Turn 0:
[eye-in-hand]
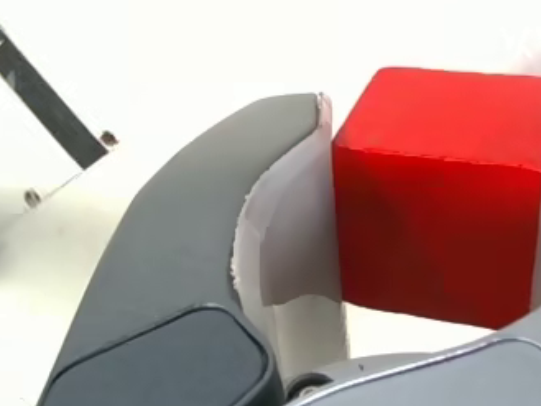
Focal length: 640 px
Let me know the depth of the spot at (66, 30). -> About 0.287 m from the camera.
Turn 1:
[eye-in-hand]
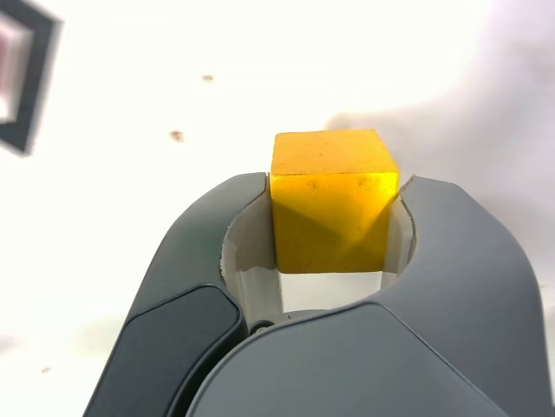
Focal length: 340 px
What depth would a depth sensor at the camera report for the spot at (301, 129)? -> The depth is 0.192 m.
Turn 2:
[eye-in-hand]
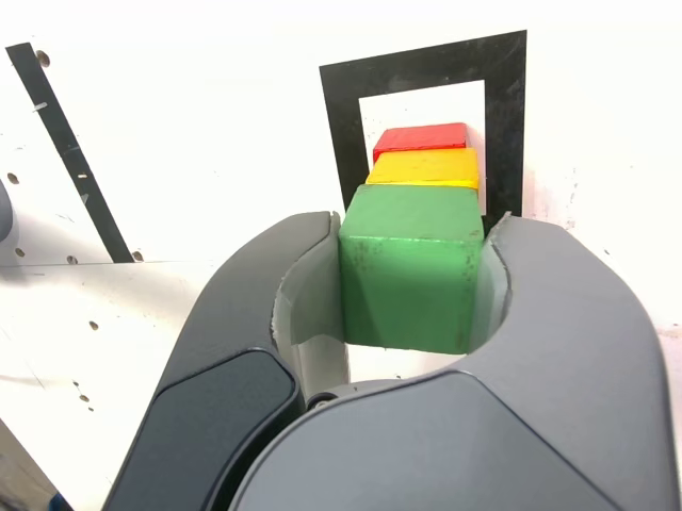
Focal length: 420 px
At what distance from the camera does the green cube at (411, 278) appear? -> 0.106 m, roughly.
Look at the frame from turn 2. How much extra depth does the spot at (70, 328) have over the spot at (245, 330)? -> Something like 0.293 m.
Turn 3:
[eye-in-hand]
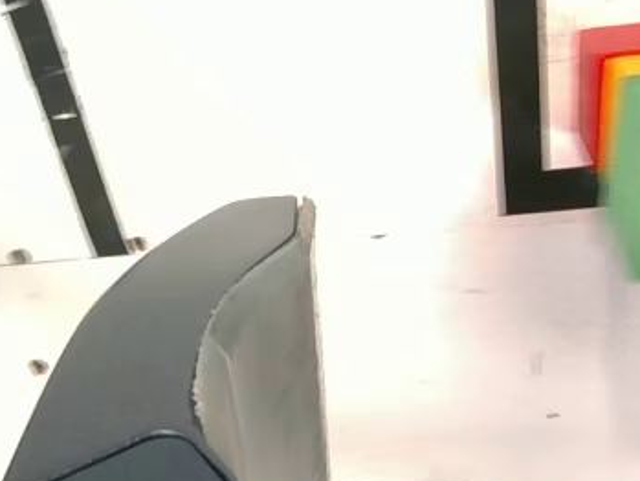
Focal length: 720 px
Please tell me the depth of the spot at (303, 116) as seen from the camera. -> 0.294 m.
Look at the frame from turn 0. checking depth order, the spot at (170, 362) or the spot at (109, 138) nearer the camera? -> Looks like the spot at (170, 362).
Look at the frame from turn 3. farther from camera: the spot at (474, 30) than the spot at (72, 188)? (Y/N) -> N
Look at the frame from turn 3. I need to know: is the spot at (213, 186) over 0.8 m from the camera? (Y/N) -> N
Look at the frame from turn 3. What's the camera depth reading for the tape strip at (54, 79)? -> I'd estimate 0.305 m.
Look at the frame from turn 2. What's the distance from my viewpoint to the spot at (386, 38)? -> Roughly 0.197 m.
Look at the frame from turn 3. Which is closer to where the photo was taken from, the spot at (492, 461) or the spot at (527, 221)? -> The spot at (527, 221) is closest.
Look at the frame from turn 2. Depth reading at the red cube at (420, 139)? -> 0.187 m, roughly.
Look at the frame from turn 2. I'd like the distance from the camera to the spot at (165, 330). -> Roughly 0.341 m from the viewpoint.
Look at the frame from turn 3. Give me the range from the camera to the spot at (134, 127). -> Roughly 0.308 m from the viewpoint.
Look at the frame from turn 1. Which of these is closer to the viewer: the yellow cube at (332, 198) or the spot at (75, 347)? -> It's the yellow cube at (332, 198).
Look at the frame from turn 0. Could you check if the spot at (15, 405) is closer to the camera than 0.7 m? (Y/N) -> Y
